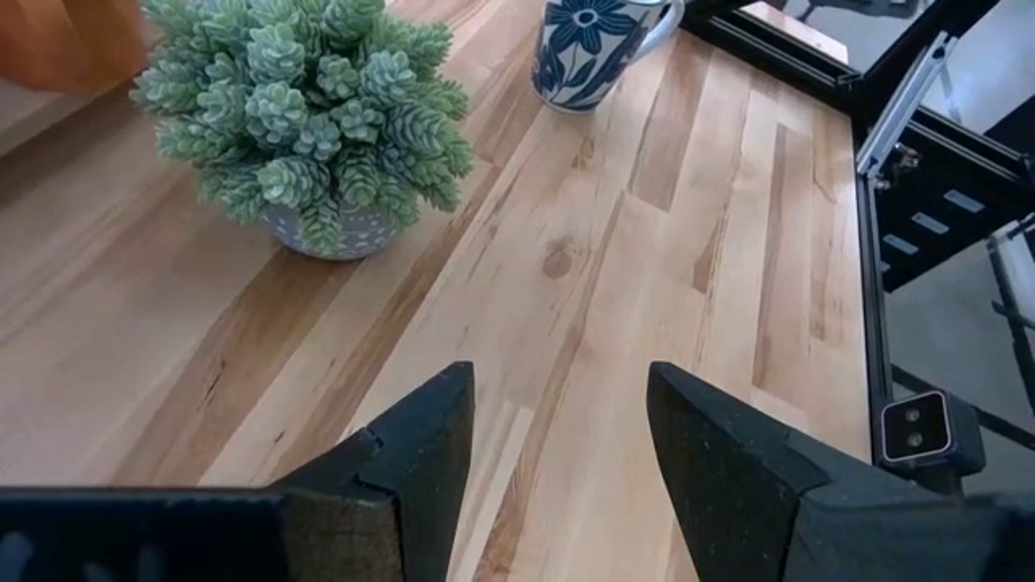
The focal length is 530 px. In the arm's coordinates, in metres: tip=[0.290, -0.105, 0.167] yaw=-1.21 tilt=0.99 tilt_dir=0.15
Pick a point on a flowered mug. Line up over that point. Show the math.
Flowered mug: at (599, 33)
Spot straight below the gripper: (429, 540)
Error right in the picture ~ 0.077 m
Error up in the picture ~ 0.333 m
Picture right, in the arm's axes = (cos(yaw), sin(yaw)) = (cos(-1.21), sin(-1.21)) = (0.353, -0.936)
Picture up, in the arm's axes = (-sin(yaw), cos(yaw)) = (0.936, 0.353)
Move = error right * picture right + error up * picture up = 0.077 * (0.353, -0.936) + 0.333 * (0.936, 0.353) = (0.339, 0.045) m
Goal = tip + move = (0.290, -0.105) + (0.339, 0.045) = (0.629, -0.060) m
Distance to move = sqrt(0.339**2 + 0.045**2) = 0.342 m
Already lined up (within 0.02 m)? 0.342 >= 0.02, so no
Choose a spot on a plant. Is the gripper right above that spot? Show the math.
Plant: at (293, 89)
Spot straight below the gripper: (429, 540)
Error right in the picture ~ -0.091 m
Error up in the picture ~ 0.147 m
Picture right, in the arm's axes = (cos(yaw), sin(yaw)) = (cos(-1.21), sin(-1.21)) = (0.353, -0.936)
Picture up, in the arm's axes = (-sin(yaw), cos(yaw)) = (0.936, 0.353)
Move = error right * picture right + error up * picture up = -0.091 * (0.353, -0.936) + 0.147 * (0.936, 0.353) = (0.105, 0.137) m
Goal = tip + move = (0.290, -0.105) + (0.105, 0.137) = (0.395, 0.032) m
Distance to move = sqrt(0.105**2 + 0.137**2) = 0.173 m
Lined up (within 0.02 m)? 0.173 >= 0.02, so no
